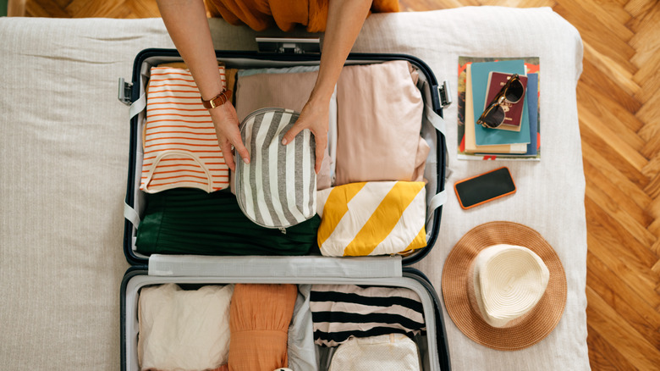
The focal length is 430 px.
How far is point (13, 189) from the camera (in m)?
1.04
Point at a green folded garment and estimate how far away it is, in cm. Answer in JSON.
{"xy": [215, 227], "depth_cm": 94.6}
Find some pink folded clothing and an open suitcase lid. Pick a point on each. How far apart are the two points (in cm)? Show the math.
Pink folded clothing: at (379, 124), depth ≈ 95.1 cm
Open suitcase lid: at (288, 58), depth ≈ 98.1 cm
Difference across the image ≈ 25.3 cm
Depth difference = 98.1 − 95.1 = 3.0 cm
Straight-line distance = √(difference across the image² + depth difference²) = √(25.3² + 3.0²) = 25.5 cm
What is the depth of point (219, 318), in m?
0.96
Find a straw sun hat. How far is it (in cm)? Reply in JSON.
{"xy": [503, 286], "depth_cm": 96.8}
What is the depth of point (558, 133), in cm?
106.6
